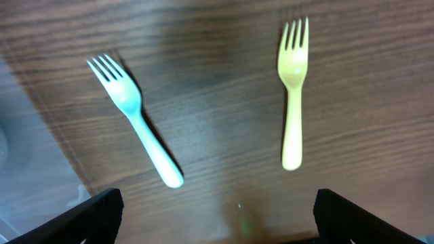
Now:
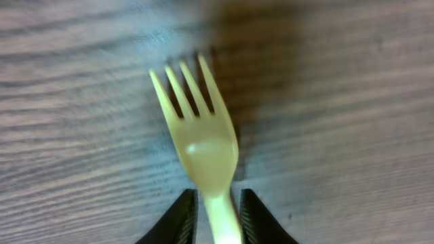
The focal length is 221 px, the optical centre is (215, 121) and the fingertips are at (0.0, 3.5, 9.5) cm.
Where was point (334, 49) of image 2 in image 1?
[357, 16]
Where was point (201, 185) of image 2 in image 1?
[290, 84]
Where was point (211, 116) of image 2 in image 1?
[299, 48]
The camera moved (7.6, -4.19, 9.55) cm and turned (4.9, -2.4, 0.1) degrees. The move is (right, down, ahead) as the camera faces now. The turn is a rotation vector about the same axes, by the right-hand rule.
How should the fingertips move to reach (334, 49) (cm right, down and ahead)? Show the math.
Match in image 1: (357, 16)
Lens distortion: small, but the point shifts too little to triangulate reliably
Depth ≈ 7.7 cm
Right of the camera = (x − centre x) × depth ÷ focal length = (334 − 215) × 7.7 ÷ 221 = 4.1 cm
Down from the camera = (y − centre y) × depth ÷ focal length = (49 − 121) × 7.7 ÷ 221 = -2.5 cm
Offset = (right, down, depth) − fingertips = (4.1, -2.5, 7.7) − (0.0, 3.5, 9.5) = (4.1, -6.0, -1.8) cm
If I closed now, would that point be between the fingertips? no
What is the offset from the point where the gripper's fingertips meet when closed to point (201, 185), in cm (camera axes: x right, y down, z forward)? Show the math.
Match in image 1: (290, 84)
Lens distortion: small
Corrected for the turn = (290, 84) rotated by (-4.9, 2.4, -0.1) degrees = (300, 103)
Shift in x = 300 − 201 = 99 px
Pixels from centre = 300 − 215 = 85 px
Depth = (focal length × move right − pixels from centre × move ahead) ÷ shift = (221 × 7.6 − 85 × 9.55) ÷ 99 = (1679.6 − 811.75) ÷ 99 = 867.85 ÷ 99 = 8.8 cm
Right of the camera = (x − centre x) × depth ÷ focal length = (201 − 215) × 8.8 ÷ 221 = -0.6 cm
Down from the camera = (y − centre y) × depth ÷ focal length = (185 − 121) × 8.8 ÷ 221 = 2.5 cm
Offset = (right, down, depth) − fingertips = (-0.6, 2.5, 8.8) − (0.0, 3.5, 9.5) = (-0.6, -1.0, -0.7) cm
If I closed now, would that point be between the fingertips? maybe
